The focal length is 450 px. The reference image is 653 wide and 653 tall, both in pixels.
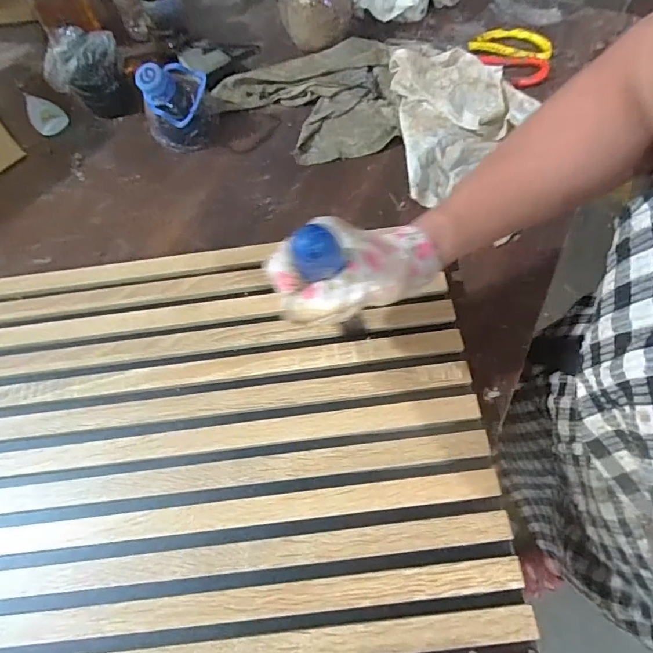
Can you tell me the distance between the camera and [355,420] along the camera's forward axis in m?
0.38

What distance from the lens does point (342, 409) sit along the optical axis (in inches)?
15.54

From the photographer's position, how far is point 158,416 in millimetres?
393

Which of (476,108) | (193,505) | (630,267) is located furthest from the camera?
(476,108)

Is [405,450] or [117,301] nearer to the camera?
[405,450]

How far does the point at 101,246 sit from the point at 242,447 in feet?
0.96

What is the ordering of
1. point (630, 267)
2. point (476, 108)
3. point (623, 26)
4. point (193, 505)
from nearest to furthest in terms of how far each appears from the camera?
point (630, 267) → point (193, 505) → point (476, 108) → point (623, 26)

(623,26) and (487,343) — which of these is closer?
(487,343)

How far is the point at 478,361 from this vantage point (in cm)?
41.4

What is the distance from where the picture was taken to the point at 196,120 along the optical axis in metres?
0.54

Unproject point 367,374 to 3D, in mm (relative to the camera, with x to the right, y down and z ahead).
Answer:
(36, 43, 396)

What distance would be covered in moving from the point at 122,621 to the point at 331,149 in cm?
50.8

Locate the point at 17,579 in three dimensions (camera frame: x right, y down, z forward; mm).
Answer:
(-238, 195, 345)

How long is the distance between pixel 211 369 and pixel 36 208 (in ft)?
1.08

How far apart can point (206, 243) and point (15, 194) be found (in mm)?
264

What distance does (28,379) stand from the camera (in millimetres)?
416

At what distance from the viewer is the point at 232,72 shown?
0.61 meters

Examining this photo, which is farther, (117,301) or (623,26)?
(623,26)

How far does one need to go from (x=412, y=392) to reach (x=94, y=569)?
0.945 ft

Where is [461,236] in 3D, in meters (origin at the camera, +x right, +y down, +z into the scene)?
(0.100, -0.066, 0.332)

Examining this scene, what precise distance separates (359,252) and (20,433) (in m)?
0.34

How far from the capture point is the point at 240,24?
25.65 inches

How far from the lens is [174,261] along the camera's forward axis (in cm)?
46.3
